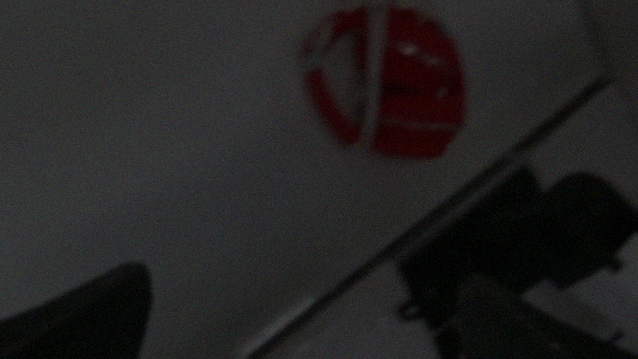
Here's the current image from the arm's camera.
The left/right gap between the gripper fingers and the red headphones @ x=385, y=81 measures 0.053 metres to the right.
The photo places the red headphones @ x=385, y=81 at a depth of 0.457 metres.
